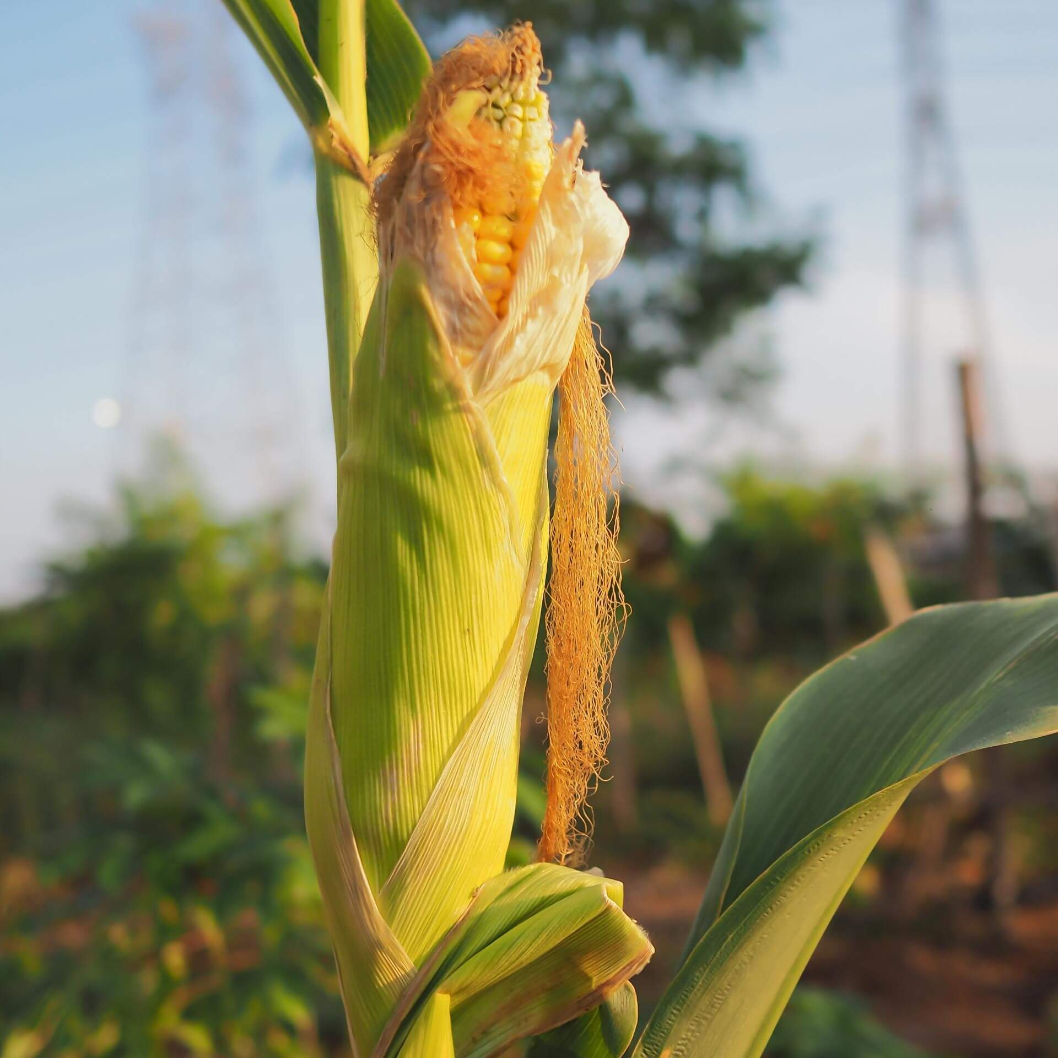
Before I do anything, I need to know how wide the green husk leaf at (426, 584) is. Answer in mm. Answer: About 46 mm
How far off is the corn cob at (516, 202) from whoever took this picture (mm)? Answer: About 342 mm
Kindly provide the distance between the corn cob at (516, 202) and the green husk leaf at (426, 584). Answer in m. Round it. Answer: About 0.10 m
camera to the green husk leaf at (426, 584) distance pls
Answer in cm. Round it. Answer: About 33 cm
